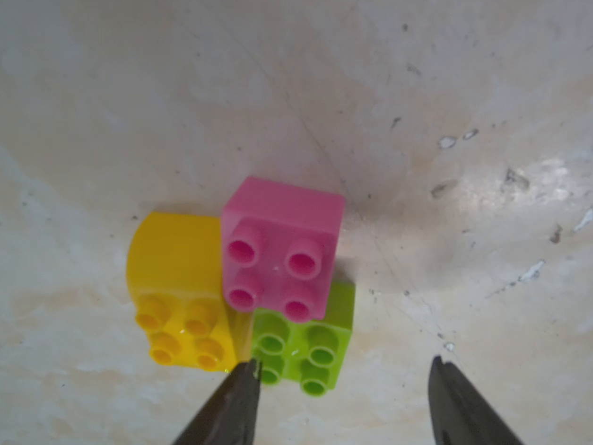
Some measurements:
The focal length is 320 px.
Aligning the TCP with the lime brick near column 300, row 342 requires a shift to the left.
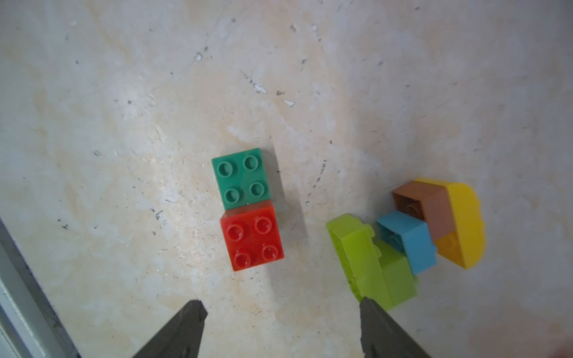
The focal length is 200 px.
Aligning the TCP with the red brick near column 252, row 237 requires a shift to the left.
